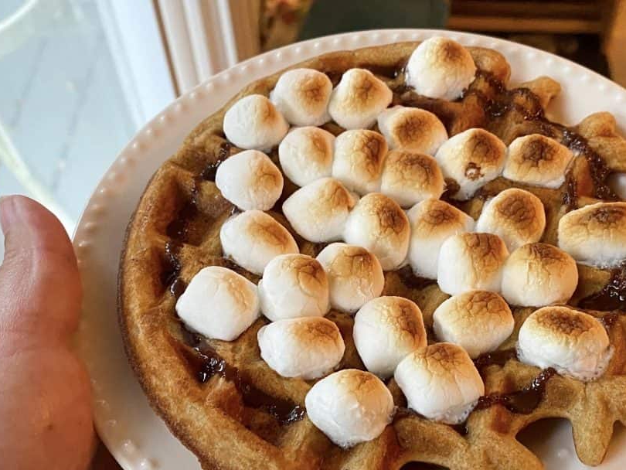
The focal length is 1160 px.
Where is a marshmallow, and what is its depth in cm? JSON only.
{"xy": [564, 342], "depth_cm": 29.9}
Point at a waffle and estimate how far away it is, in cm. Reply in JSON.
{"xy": [513, 399], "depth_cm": 30.3}
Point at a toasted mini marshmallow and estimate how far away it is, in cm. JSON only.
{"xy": [605, 233], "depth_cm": 32.0}
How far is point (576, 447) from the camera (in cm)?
30.1
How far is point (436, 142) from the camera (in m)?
0.345
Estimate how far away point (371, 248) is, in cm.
31.9
